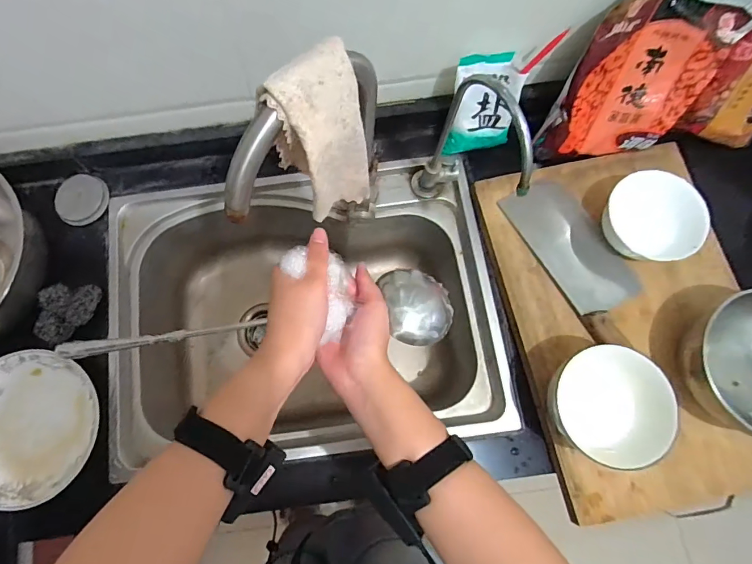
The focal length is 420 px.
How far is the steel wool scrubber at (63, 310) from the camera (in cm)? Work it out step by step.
Endpoints: (37, 297), (102, 297)
Physical size ≈ 8.6 cm
Size in the image = 102 - 37 = 65 px
Distance from the camera = focal length * physical size / size in the image = 420 * 8.6 / 65 = 55.6 cm
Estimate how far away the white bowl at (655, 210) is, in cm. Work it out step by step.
Endpoints: (600, 219), (710, 218)
Physical size ≈ 14.6 cm
Size in the image = sqrt((710 - 600)^2 + (219 - 218)^2) = 110 px
Distance from the camera = focal length * physical size / size in the image = 420 * 14.6 / 110 = 55.7 cm
